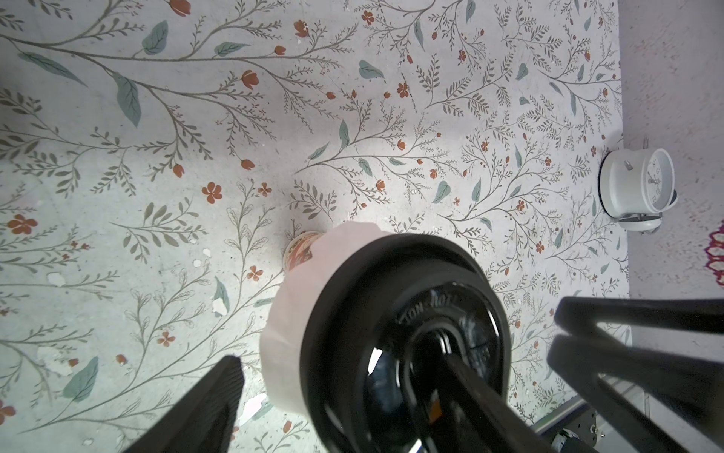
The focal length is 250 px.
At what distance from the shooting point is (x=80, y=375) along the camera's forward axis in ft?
0.639

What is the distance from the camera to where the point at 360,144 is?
0.867 ft

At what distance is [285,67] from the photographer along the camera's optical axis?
0.775 feet

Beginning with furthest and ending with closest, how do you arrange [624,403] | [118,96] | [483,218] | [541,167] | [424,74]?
[541,167], [483,218], [424,74], [118,96], [624,403]

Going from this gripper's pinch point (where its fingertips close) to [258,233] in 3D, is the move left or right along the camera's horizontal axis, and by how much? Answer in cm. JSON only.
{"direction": "left", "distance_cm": 8.0}

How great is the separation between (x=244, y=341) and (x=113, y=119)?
200 mm

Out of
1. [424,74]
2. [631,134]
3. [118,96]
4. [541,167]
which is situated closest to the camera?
[118,96]

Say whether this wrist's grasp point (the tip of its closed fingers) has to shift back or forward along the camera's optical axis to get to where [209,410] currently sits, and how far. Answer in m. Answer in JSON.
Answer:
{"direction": "back", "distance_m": 0.026}

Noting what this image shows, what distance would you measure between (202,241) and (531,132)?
1.398 ft

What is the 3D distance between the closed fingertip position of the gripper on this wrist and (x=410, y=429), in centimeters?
2.8

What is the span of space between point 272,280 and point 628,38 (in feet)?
2.219

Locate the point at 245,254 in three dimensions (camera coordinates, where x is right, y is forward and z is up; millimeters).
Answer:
(-91, 231, -26)

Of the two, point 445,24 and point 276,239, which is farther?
point 445,24

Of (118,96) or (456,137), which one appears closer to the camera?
(118,96)

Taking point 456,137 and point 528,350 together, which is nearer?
point 456,137

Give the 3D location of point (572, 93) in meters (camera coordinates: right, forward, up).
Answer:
(0.342, 0.378, 0.184)

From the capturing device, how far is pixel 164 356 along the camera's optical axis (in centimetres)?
21.3

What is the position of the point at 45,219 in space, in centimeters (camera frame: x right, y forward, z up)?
(-21.9, 18.4, 0.3)

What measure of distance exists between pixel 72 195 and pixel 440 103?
0.352 m

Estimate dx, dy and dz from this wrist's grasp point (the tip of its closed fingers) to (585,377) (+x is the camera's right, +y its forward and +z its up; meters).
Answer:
(0.105, 0.014, -0.012)

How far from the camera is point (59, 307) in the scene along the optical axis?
18.9 cm

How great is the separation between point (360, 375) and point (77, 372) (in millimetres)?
250

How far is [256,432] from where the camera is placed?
239 millimetres

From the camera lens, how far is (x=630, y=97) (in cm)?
43.4

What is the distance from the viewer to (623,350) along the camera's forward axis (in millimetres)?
108

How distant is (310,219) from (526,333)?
0.351m

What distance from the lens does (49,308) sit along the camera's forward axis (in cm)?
18.7
